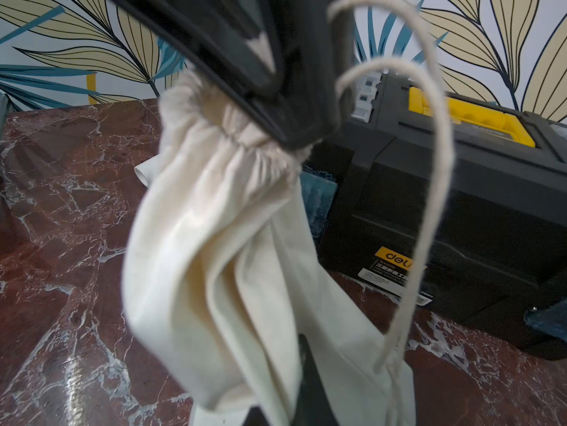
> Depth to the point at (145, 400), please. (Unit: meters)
0.215
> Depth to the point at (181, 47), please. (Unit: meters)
0.053
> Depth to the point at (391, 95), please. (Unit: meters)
0.253
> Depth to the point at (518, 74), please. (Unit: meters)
0.369
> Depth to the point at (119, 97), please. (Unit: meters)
0.586
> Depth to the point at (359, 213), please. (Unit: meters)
0.229
